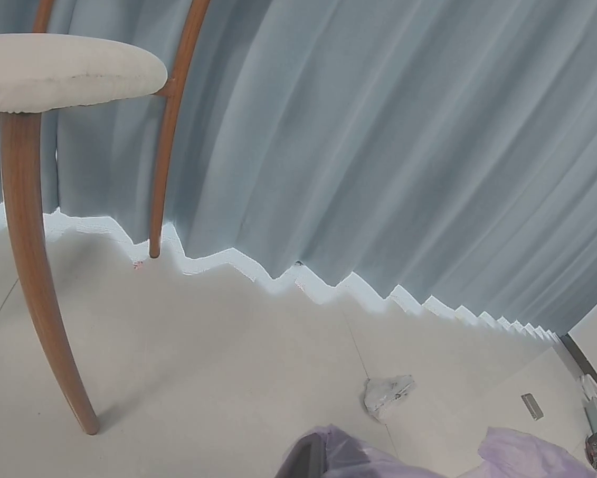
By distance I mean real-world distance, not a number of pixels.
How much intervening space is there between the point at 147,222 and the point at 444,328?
1012 millimetres

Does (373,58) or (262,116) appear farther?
(262,116)

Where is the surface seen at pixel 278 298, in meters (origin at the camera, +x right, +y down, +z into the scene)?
(-0.052, 0.152, 0.693)

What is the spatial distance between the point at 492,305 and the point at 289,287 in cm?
95.3

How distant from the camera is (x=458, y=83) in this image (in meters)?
0.486

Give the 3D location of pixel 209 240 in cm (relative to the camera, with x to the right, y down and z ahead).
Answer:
(-21.1, 0.0, 64.9)

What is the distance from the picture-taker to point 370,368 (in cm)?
60.6

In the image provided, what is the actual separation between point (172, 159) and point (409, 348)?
2.622 feet

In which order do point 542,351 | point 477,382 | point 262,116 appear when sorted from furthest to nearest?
point 542,351 > point 477,382 > point 262,116

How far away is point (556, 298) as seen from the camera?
1.139 metres

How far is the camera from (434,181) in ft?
2.247

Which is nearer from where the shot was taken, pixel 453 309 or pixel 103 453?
pixel 103 453

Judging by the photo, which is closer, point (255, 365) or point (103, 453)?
point (103, 453)

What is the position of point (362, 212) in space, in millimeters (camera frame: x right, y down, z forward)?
(155, -68, 663)

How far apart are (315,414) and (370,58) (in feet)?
2.196

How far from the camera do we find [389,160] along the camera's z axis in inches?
23.66

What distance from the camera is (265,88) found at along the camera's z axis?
0.492 m

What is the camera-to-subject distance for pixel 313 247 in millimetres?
760

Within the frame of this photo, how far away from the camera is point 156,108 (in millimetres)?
459

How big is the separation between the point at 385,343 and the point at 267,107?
649 millimetres

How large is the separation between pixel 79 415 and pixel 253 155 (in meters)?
0.546

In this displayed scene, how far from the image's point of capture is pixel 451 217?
0.676 metres

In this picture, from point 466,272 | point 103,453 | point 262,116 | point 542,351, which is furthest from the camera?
point 542,351
